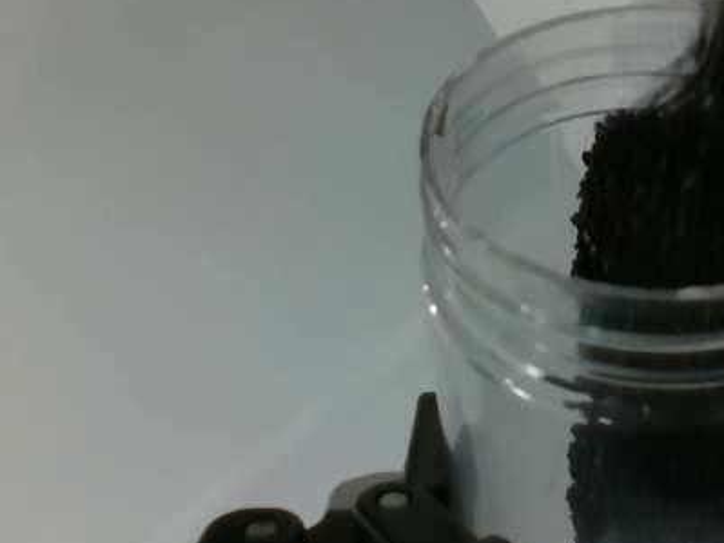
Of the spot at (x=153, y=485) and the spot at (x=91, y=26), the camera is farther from the spot at (x=153, y=485).
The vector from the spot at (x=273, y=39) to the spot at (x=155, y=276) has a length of 201 mm.
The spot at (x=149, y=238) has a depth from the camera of 839 mm.
